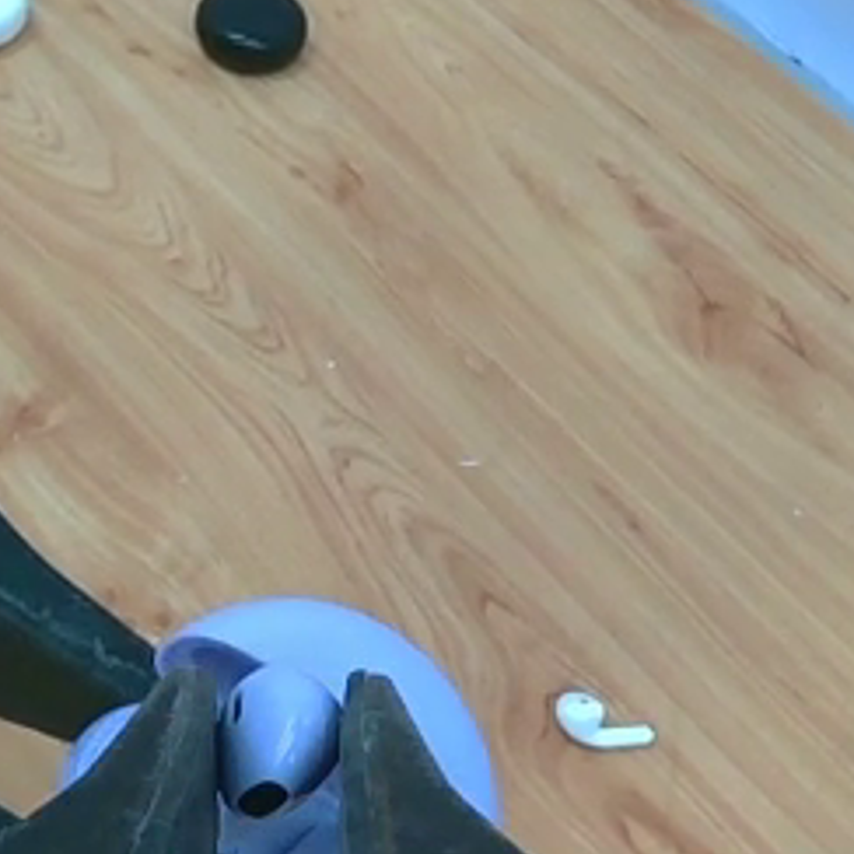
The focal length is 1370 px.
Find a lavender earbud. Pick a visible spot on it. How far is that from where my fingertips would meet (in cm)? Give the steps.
Where the fingertips would meet: pixel (280, 709), depth ≈ 14.9 cm
Lavender earbud: pixel (285, 715), depth ≈ 13.9 cm
Forward = object depth − fingertip depth = 13.9 − 14.9 = -1.0 cm
Right of the fingertips ≈ 0.1 cm
Down from the fingertips ≈ -0.1 cm
Distance = √(forward² + right² + down²) = √((-1.0)² + 0.1² + (-0.1)²) = 1.0 cm
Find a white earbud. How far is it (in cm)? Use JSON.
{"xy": [579, 712], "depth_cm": 43.7}
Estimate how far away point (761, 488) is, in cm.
51.2
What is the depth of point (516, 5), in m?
0.656
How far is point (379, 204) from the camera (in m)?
0.563
